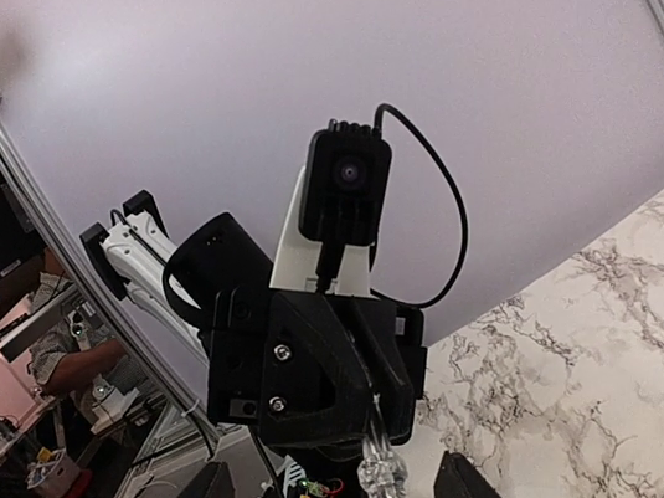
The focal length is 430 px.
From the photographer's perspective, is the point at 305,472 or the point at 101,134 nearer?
the point at 305,472

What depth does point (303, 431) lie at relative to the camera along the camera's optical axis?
140mm

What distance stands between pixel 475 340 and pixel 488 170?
0.24m

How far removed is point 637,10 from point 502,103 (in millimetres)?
325

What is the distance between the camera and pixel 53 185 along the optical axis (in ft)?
1.93

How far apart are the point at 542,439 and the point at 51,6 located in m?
0.87

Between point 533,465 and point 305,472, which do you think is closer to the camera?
point 533,465

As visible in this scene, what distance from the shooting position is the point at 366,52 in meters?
0.54

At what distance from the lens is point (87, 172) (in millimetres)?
582

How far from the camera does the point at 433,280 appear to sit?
0.62 meters

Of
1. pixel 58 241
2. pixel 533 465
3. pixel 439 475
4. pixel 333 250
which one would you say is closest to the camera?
pixel 439 475

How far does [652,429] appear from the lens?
250 millimetres

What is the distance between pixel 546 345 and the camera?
42.0 cm

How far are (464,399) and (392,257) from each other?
0.24m

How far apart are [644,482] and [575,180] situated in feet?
1.56

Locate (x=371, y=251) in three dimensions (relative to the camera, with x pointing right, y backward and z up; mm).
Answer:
(19, -204, -1)

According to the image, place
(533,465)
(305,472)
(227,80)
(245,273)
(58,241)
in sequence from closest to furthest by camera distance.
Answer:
(245,273) < (533,465) < (305,472) < (227,80) < (58,241)

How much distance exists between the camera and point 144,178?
58.5cm

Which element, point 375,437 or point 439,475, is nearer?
point 439,475

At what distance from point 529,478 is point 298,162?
47.0cm

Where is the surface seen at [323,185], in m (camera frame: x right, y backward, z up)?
(-0.004, -0.184, 0.027)

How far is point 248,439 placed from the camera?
62.1 cm

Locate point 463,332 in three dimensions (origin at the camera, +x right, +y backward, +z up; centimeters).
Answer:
(17.6, -54.6, -11.0)
